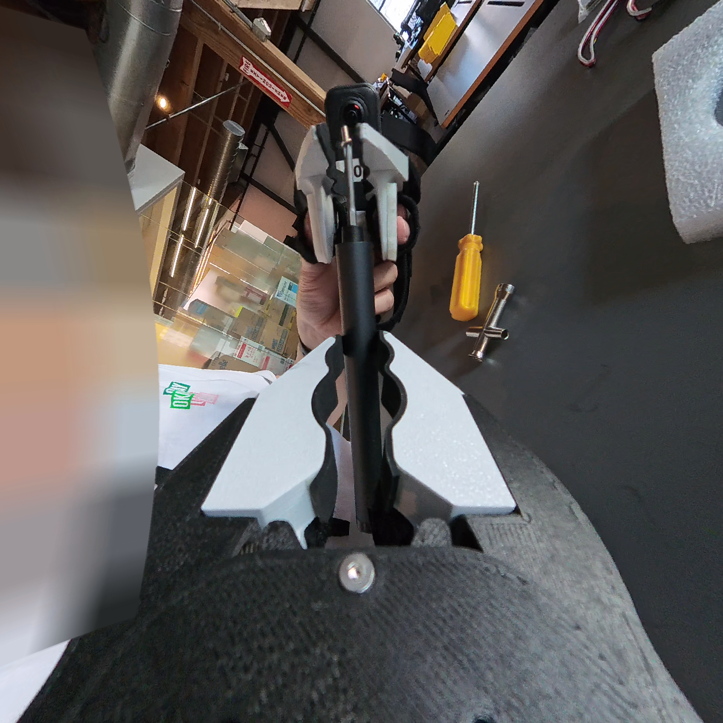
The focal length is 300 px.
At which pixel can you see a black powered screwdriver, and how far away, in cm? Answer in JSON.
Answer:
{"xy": [358, 297], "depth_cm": 13.4}

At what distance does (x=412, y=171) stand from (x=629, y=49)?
0.485 ft

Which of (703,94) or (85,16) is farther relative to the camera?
(85,16)

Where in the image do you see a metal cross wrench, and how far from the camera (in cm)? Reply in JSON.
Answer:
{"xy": [489, 332], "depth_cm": 16.8}

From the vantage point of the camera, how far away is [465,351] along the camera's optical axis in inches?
7.50

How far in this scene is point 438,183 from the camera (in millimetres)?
348

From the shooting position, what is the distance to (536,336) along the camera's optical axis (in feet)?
0.50

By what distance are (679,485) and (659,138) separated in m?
0.16

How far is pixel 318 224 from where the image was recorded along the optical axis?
0.18 metres

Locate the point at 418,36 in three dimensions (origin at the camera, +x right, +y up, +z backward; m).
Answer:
(0.870, 4.923, -4.598)

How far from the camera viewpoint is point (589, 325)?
0.432 ft

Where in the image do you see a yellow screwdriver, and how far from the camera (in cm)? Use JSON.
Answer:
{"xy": [465, 281], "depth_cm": 19.6}

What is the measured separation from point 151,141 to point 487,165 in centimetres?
635.6

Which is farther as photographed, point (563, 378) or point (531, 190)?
point (531, 190)

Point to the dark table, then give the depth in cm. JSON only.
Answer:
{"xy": [586, 411], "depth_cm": 11.8}

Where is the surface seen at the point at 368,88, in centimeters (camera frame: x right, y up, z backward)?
(0.6, 21.3, -23.7)

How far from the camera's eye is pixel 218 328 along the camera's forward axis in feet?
8.91

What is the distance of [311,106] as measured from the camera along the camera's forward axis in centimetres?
275.1

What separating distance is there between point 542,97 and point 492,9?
9.325 ft

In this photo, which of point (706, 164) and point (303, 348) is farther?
point (303, 348)

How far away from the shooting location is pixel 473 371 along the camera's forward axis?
0.582ft
